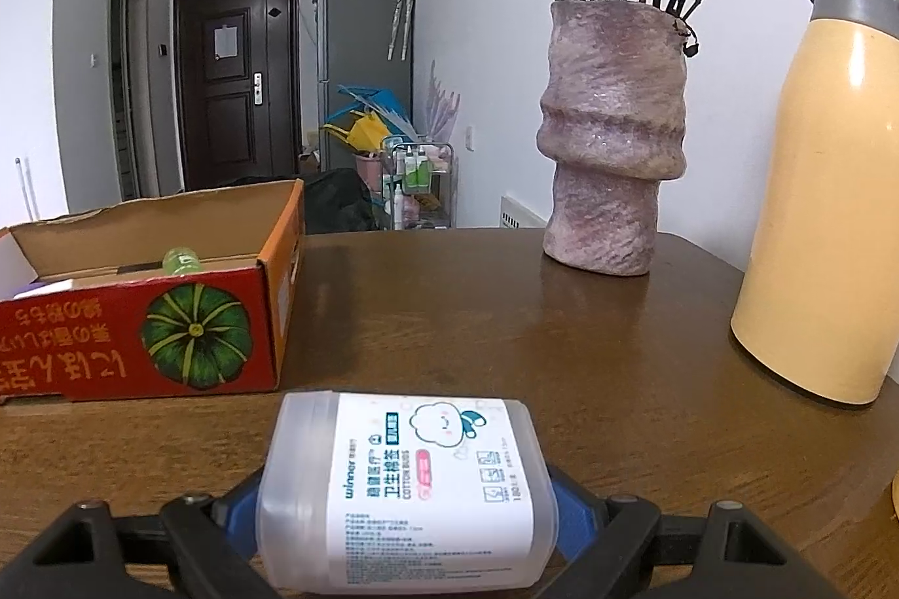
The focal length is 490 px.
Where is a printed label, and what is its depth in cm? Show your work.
Position in the image: (429, 491)
Opposite edges: (329, 491), (529, 494)
Size in pixels = √((529 − 329)² + (494 − 491)²) = 200 px
Physical size ≈ 5.0 cm
Distance = focal length × physical size / size in pixels = 490 × 5.0 / 200 = 12.2 cm
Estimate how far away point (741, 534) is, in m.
0.07
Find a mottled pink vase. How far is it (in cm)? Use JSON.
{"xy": [614, 99], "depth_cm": 31.5}
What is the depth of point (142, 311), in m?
0.21
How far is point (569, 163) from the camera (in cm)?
37.4
